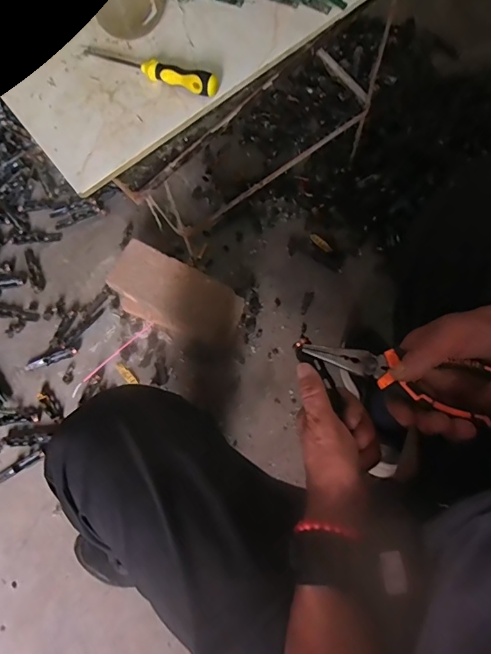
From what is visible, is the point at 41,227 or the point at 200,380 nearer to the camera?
the point at 200,380

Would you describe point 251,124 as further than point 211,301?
Yes

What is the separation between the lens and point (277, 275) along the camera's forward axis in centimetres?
84.5

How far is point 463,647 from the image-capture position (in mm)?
244

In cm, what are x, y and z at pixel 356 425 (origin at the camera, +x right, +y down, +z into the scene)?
(9.2, 8.2, 35.8)

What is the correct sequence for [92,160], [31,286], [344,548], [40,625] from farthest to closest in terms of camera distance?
[31,286], [40,625], [92,160], [344,548]

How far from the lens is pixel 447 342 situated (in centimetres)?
33.2

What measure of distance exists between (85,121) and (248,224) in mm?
472

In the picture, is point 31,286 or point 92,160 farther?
point 31,286

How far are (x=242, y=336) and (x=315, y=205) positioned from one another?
0.303 metres

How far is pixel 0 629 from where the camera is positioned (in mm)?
684

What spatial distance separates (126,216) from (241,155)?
10.72 inches

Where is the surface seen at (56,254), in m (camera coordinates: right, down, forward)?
(-0.381, -0.147, 0.873)

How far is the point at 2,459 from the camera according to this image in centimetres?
76.2

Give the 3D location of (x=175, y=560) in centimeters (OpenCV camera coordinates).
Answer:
(-5.0, 16.8, 31.0)

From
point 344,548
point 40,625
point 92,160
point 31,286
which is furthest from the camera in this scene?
point 31,286

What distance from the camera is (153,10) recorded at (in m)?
0.444

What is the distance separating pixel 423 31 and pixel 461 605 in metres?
1.055

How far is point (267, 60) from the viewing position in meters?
0.455

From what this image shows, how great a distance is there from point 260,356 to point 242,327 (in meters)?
0.065

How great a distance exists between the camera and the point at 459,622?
25.1 centimetres

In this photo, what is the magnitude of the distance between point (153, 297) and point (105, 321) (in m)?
0.148

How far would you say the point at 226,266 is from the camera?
33.70 inches
